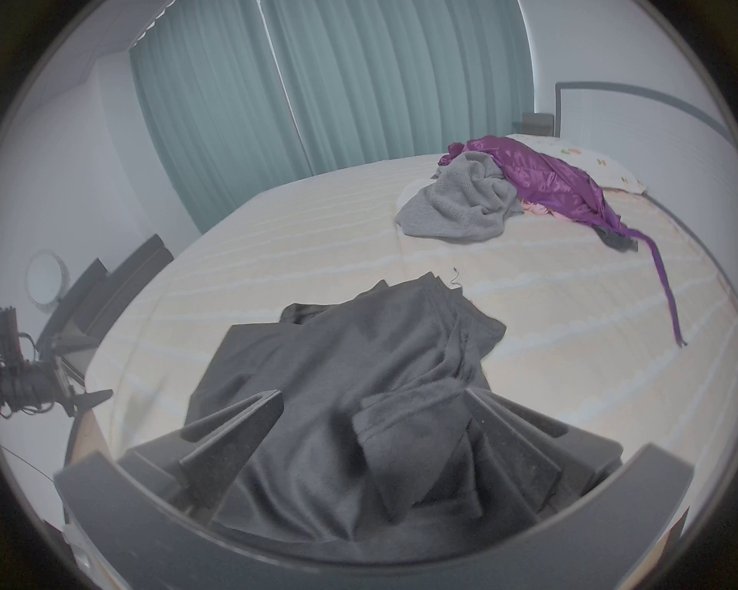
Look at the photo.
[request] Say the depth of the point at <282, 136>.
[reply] 118 centimeters
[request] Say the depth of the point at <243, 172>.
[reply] 139 centimeters
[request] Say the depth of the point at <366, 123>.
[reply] 110 centimeters
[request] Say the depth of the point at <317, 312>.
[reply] 22 centimeters
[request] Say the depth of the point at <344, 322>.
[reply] 19 centimeters
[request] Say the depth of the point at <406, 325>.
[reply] 18 centimeters
